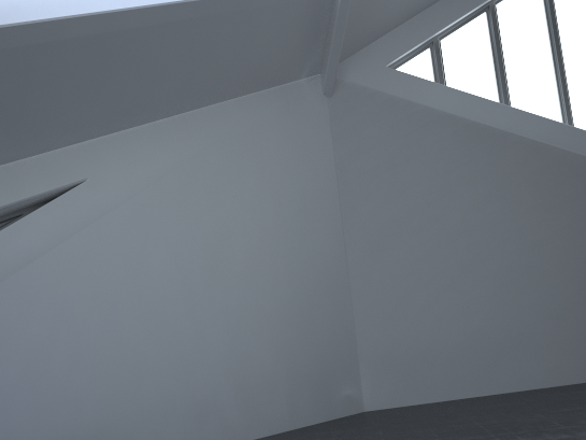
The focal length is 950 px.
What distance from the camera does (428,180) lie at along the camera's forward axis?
17.3 m

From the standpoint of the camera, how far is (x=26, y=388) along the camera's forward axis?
35.2 feet

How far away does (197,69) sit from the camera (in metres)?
13.6

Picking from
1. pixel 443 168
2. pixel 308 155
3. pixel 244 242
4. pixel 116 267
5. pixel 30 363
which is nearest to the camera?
pixel 30 363

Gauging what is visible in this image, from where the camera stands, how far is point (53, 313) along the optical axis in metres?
11.2

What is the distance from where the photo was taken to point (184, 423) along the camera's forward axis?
41.9 feet

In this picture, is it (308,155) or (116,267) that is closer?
(116,267)

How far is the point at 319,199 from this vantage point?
16.4m

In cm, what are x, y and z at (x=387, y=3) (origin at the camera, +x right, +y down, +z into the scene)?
(169, -386, 1689)

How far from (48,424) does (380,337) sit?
7230 millimetres

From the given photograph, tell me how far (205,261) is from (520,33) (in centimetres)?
891

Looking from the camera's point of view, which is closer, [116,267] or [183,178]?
[116,267]

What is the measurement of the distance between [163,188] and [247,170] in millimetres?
2015

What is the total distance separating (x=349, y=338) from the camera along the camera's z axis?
1649 cm

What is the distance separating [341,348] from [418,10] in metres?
6.44

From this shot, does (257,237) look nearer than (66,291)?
No

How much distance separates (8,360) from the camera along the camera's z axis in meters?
10.6

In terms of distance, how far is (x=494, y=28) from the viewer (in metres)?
18.6

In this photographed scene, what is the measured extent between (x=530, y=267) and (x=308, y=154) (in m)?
4.71

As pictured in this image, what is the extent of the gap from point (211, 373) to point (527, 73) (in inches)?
369

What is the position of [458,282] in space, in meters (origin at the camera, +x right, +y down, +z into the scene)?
(2.97, 1.11, 17.19)

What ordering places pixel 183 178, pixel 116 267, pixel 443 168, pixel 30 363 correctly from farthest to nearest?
pixel 443 168
pixel 183 178
pixel 116 267
pixel 30 363

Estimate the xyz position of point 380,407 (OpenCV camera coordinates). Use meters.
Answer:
(1.50, 3.21, 16.56)
